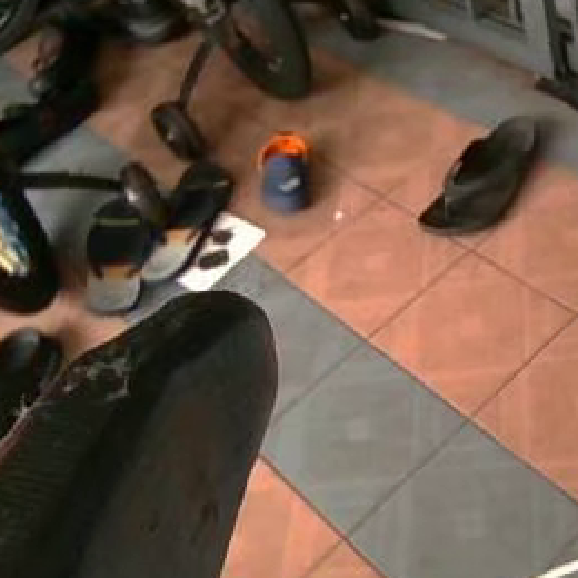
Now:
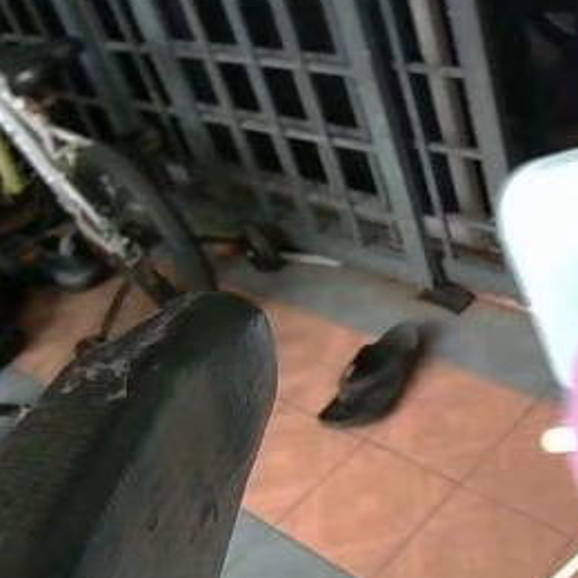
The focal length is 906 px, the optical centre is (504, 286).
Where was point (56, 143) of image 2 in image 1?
out of view
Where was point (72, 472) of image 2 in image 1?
on the gripper
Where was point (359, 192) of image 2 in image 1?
out of view
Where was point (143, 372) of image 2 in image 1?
on the gripper
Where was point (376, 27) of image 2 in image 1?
out of view
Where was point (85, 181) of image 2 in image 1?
out of view
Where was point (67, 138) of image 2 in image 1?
out of view
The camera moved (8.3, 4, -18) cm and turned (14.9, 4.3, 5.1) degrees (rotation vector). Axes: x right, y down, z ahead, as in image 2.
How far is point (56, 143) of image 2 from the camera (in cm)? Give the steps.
Same point in image 1: out of view, so can't triangulate
Depth ≈ 156.0 cm
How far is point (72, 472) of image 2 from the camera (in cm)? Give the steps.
Same point in image 1: it moves with the camera, so can't triangulate
Depth ≈ 6.4 cm
